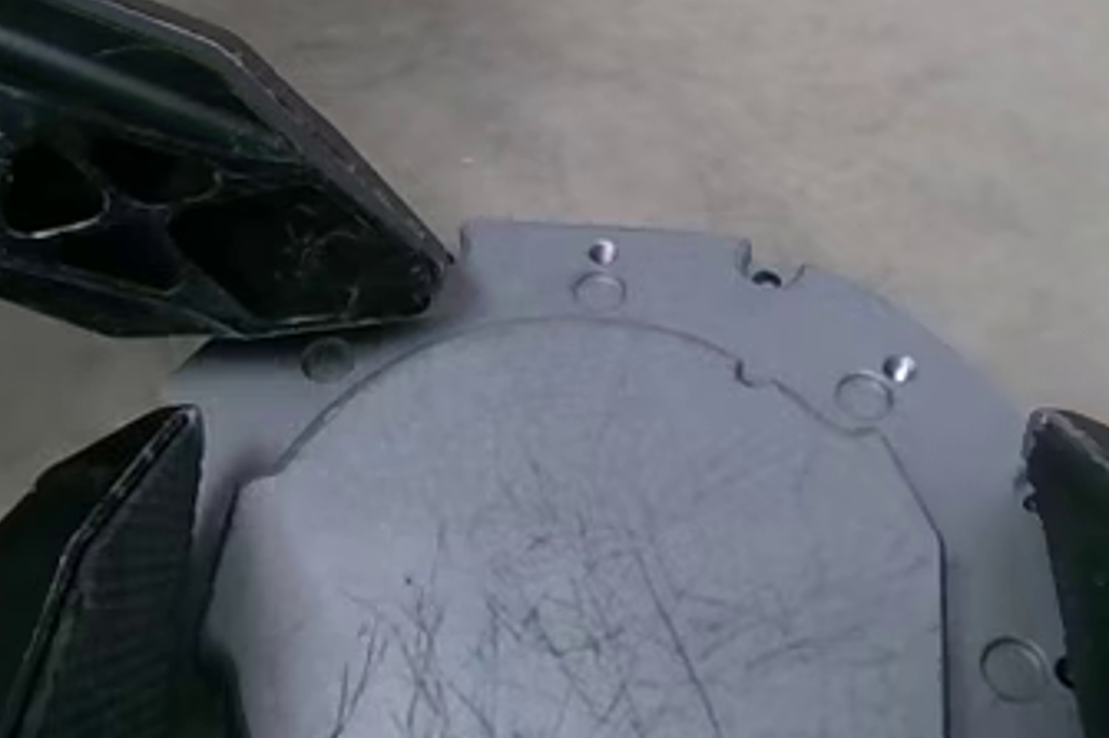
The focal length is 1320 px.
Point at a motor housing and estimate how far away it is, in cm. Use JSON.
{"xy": [587, 630], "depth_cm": 9.3}
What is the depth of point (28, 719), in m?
0.068
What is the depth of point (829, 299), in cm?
11.7
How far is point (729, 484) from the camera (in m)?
0.101
